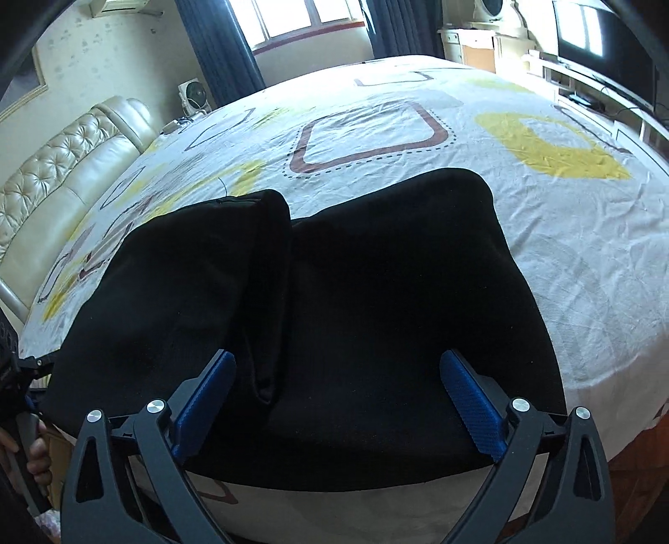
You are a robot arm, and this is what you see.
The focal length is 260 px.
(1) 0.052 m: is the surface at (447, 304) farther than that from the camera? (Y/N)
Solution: Y
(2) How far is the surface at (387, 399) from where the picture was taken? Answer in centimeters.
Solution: 10.1 cm
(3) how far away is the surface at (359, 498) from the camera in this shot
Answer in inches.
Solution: 3.4 in
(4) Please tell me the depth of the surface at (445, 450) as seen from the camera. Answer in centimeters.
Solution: 7.9 cm
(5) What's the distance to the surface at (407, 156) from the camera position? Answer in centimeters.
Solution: 25.1 cm
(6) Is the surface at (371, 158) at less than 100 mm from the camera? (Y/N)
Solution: N
